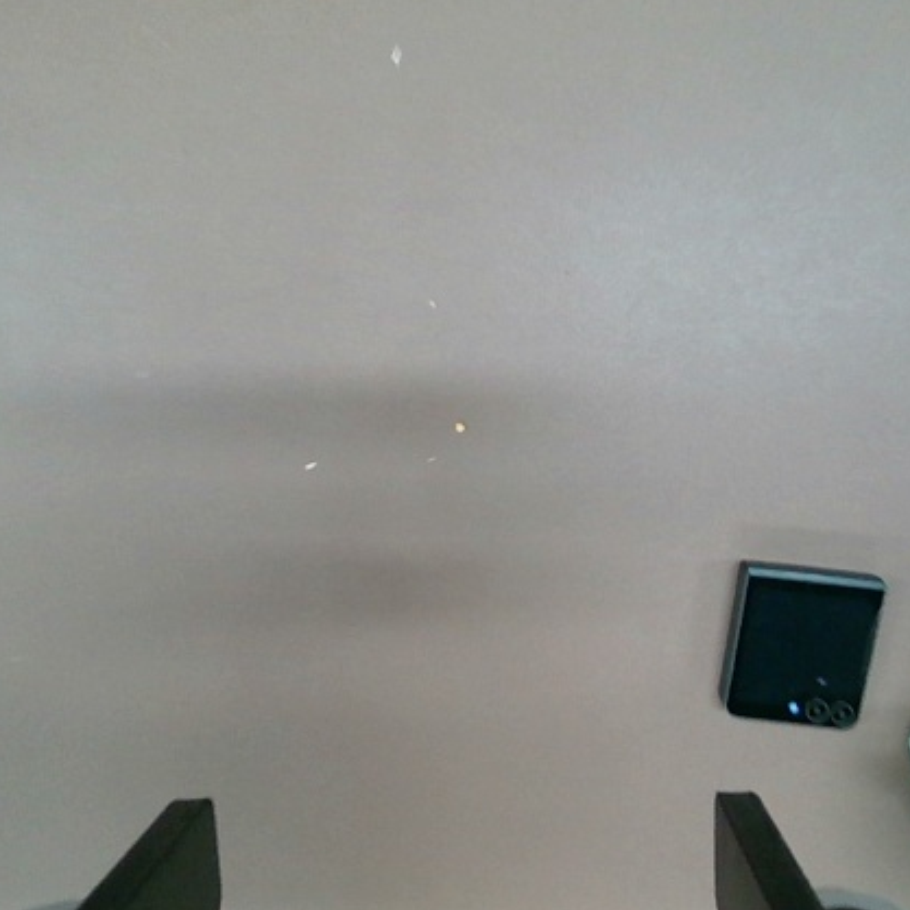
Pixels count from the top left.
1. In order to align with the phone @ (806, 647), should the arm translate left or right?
The answer is right.
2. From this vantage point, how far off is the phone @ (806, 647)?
Roughly 436 millimeters.
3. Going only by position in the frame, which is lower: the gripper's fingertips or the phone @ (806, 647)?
The gripper's fingertips are lower in the frame.
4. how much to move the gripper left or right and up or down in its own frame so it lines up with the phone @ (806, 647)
Move 160 millimeters right and 46 millimeters down.
